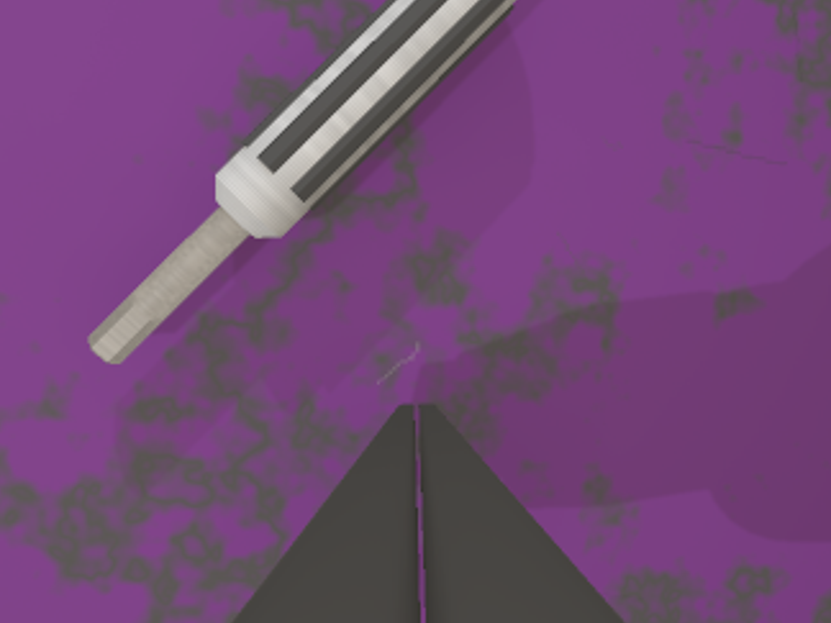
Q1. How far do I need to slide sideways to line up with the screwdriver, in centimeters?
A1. left: 1.3

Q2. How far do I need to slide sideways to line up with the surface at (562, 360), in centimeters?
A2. right: 2.9

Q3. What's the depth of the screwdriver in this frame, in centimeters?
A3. 12.5

